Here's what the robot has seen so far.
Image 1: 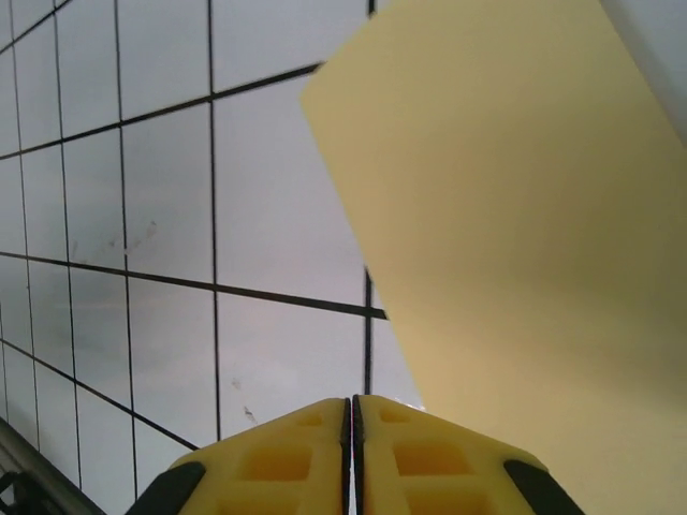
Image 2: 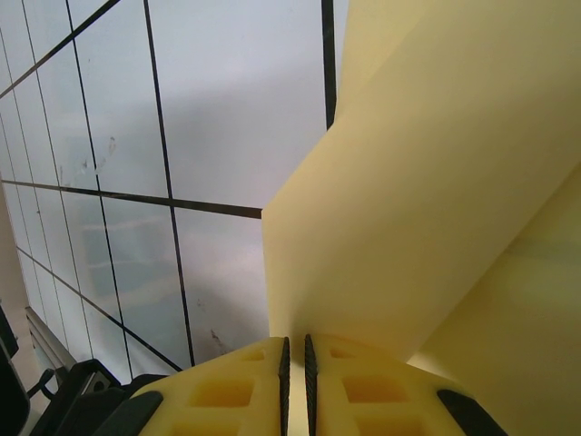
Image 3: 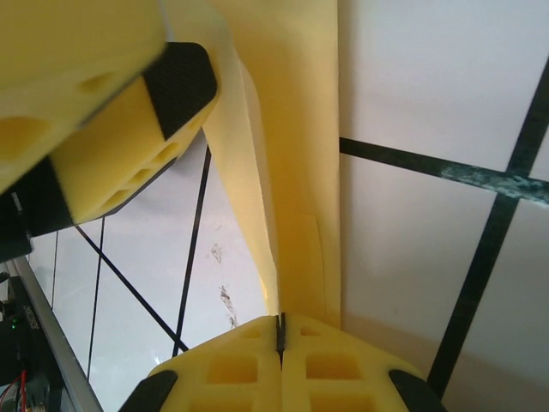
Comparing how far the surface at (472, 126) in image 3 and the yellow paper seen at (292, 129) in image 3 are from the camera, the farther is the yellow paper seen at (292, 129) in image 3.
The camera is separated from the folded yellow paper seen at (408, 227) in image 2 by 8.2 centimeters.
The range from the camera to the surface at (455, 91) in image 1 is 14.1 centimeters.
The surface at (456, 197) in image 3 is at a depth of 7.2 centimeters.
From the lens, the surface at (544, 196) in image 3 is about 6.1 centimeters away.
